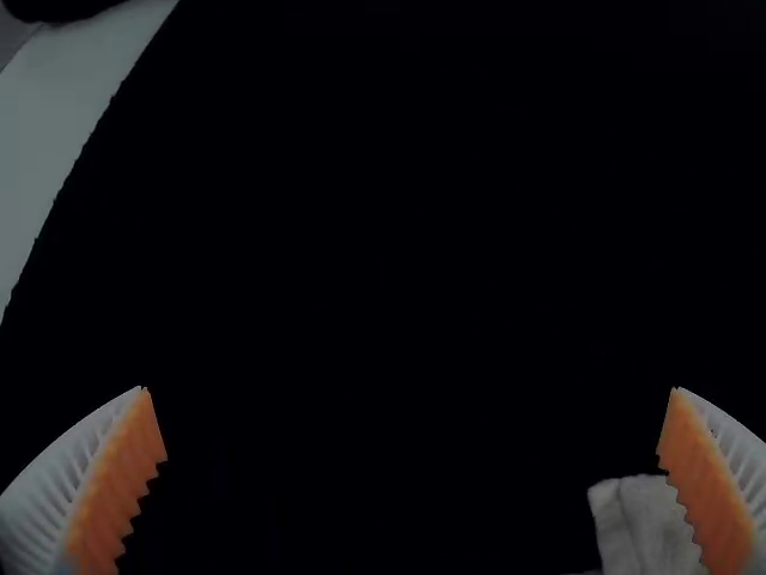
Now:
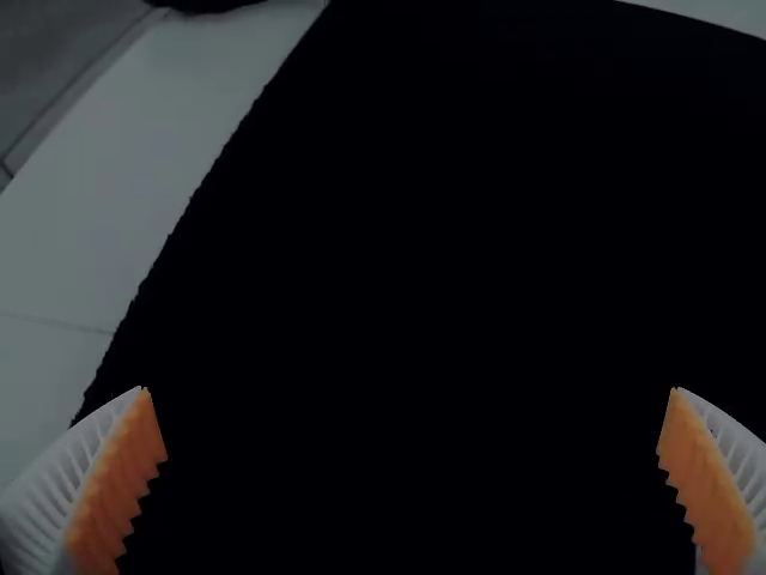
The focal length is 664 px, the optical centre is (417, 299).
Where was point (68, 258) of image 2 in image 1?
out of view
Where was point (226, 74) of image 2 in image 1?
[89, 74]
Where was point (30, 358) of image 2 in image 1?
out of view
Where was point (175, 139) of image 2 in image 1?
[42, 145]
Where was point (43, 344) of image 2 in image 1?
out of view
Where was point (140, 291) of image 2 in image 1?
[12, 296]
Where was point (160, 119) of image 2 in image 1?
[30, 127]
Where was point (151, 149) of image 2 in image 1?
[22, 158]
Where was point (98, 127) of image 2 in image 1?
out of view
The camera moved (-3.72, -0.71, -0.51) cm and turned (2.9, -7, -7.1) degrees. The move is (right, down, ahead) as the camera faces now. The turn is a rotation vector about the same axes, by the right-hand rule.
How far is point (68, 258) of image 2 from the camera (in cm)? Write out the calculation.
Match in image 1: out of view, so can't triangulate
Estimated depth ≈ 39.0 cm
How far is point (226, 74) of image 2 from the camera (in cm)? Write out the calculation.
Match in image 1: (89, 74)
Lens distortion: too large to triangulate
Estimated depth ≈ 54.8 cm
